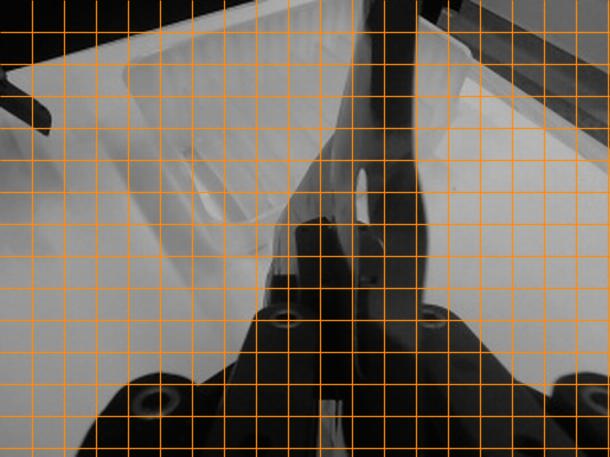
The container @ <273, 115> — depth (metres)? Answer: 0.388 meters
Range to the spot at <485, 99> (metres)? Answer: 0.427 meters
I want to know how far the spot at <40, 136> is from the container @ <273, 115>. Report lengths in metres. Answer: 0.212 meters
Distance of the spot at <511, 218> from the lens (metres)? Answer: 0.341 meters
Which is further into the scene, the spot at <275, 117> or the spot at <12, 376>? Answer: the spot at <275, 117>
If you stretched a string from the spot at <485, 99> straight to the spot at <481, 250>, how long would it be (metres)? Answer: 0.189 meters
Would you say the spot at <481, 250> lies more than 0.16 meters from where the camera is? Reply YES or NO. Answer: YES
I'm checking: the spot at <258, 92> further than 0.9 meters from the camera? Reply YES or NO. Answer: NO
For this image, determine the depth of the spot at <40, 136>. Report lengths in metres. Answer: 0.368 meters
